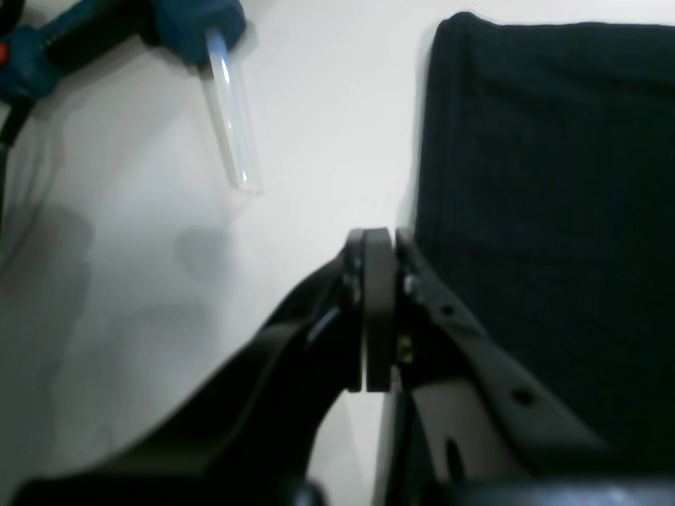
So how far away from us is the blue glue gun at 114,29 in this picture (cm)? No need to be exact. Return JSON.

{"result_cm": 26}

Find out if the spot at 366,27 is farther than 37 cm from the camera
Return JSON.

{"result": false}

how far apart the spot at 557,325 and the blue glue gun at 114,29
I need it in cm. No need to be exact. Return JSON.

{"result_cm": 33}

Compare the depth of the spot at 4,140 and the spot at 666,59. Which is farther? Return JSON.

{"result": "spot at 4,140"}

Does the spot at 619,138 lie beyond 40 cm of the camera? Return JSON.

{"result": false}

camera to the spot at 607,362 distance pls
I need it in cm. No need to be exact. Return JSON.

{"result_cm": 20}

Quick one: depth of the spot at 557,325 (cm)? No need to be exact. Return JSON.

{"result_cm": 21}

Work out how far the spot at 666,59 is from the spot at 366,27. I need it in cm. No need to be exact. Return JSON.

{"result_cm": 19}

